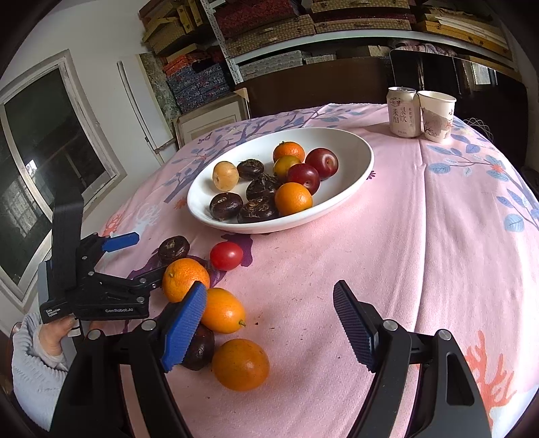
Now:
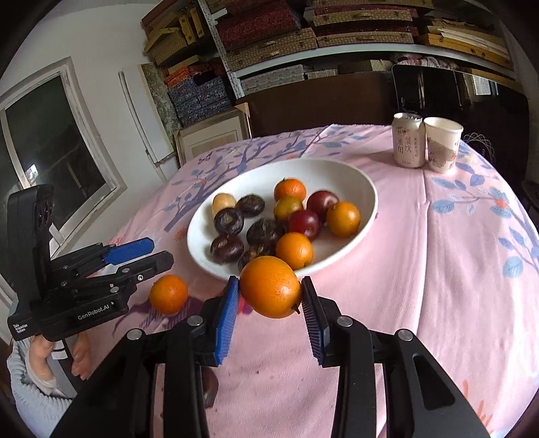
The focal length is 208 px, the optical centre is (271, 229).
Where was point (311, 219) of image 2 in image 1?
[309, 172]
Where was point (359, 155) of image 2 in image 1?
[356, 127]
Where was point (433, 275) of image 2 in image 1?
[434, 225]
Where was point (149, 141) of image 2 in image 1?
[148, 128]
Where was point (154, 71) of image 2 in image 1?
[152, 60]
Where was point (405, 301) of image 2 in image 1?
[408, 247]
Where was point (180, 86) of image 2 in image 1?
[178, 73]
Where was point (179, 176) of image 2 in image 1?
[179, 156]
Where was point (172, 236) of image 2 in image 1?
[173, 206]
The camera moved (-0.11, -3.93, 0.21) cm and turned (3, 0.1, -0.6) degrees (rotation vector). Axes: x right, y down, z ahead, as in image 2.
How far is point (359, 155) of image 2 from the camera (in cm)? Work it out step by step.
Match in image 1: (356, 127)
Lens distortion: too large to triangulate
Estimated depth ≈ 37.2 cm
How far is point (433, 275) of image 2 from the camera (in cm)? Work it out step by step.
Match in image 1: (434, 225)
Lens distortion: too large to triangulate
Estimated depth ≈ 15.5 cm
